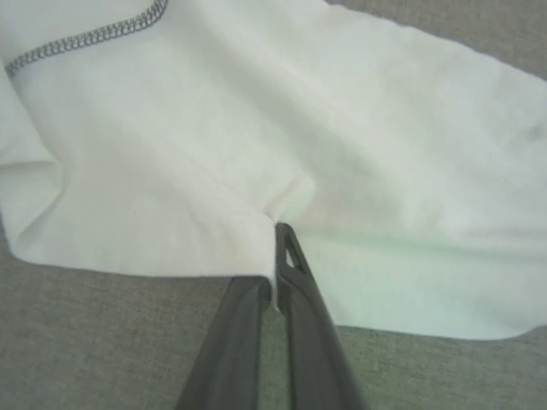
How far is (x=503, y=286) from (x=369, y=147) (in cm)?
7.2

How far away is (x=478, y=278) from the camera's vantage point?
10.6 cm

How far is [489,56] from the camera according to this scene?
12.6cm

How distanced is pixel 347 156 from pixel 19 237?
0.12 m

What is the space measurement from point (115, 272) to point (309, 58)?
0.11m

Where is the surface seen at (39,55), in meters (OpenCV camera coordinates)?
(-0.095, -0.061, 0.107)

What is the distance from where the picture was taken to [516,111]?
0.393 ft

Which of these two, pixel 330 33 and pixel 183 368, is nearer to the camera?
pixel 183 368

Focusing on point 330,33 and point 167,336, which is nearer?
point 167,336

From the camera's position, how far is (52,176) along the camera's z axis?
101 mm

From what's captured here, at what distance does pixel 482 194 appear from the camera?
11.1cm

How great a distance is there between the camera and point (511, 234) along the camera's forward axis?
10.8 centimetres

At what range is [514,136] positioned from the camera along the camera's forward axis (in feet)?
0.39

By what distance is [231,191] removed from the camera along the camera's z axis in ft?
0.34

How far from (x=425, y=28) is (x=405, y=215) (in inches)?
3.49

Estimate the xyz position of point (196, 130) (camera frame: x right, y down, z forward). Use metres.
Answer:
(-0.030, -0.029, 0.110)

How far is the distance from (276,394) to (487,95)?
145 millimetres

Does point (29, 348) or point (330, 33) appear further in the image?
point (330, 33)

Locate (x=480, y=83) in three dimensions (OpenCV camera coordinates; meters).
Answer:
(0.089, -0.052, 0.121)

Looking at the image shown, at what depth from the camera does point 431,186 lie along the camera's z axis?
4.31 inches
